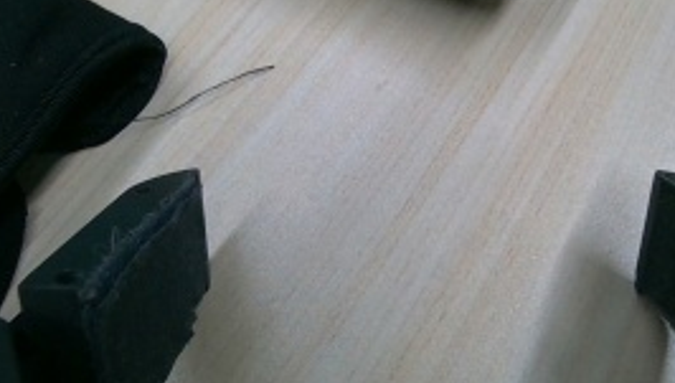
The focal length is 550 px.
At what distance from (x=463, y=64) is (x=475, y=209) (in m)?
0.037

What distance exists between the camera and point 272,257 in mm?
110

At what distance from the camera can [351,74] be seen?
127 mm

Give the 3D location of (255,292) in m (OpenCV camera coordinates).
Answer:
(-0.015, 0.019, 0.107)

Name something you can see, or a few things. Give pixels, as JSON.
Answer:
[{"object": "loose thread", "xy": [204, 92]}]

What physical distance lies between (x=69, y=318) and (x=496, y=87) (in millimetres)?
98

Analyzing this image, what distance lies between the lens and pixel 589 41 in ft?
0.419

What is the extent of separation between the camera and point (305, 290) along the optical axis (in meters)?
0.107

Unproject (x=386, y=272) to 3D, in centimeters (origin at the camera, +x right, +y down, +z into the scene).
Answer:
(1.0, 1.6, 10.7)

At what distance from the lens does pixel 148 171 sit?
0.119 meters

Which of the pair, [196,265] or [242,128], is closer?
[196,265]

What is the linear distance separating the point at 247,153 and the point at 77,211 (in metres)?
0.036

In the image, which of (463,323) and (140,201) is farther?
(463,323)

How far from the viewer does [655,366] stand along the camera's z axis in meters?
0.097

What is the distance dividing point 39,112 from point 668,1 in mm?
146

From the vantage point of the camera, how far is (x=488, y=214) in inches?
4.37

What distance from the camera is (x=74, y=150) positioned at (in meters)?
0.122

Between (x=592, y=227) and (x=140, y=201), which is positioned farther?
(x=592, y=227)
